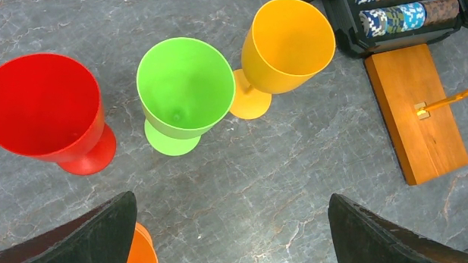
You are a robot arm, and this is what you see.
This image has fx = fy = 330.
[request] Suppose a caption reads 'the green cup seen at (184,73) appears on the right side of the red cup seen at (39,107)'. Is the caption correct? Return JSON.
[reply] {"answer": "yes"}
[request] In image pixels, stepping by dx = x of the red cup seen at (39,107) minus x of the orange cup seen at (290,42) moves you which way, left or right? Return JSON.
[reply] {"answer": "left"}
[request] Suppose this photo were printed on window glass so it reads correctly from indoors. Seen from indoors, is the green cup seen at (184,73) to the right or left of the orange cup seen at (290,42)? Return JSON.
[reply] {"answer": "left"}
